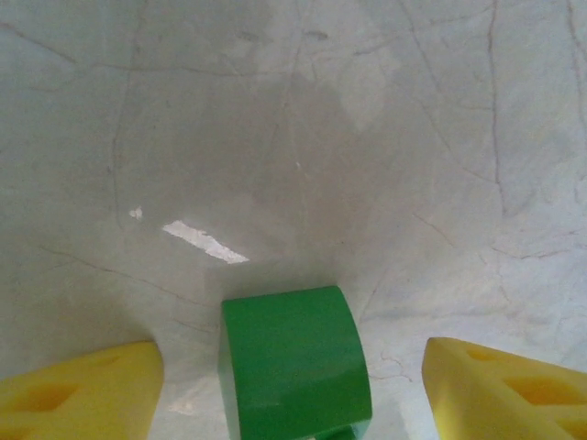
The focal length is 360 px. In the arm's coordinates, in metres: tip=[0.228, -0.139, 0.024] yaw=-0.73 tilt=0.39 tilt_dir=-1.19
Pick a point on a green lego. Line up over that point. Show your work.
Green lego: pixel (293, 367)
Where the gripper would land: (291, 357)
Error right in the picture ≈ -0.002 m
Error up in the picture ≈ 0.008 m (as if seen from straight overhead; perspective puts the point's pixel below the landing spot)
Picture right, in the arm's axes = (cos(yaw), sin(yaw)) = (cos(-0.73), sin(-0.73)) = (0.745, -0.667)
Picture up, in the arm's axes = (-sin(yaw), cos(yaw)) = (0.667, 0.745)
Move = error right × picture right + error up × picture up = -0.002 × (0.745, -0.667) + 0.008 × (0.667, 0.745) = (0.004, 0.007) m
Target = tip + move = (0.228, -0.139) + (0.004, 0.007) = (0.232, -0.132) m
Distance to move = √(0.004² + 0.007²) = 0.008 m
Already lined up (within 0.02 m)? 0.008 < 0.02, so yes
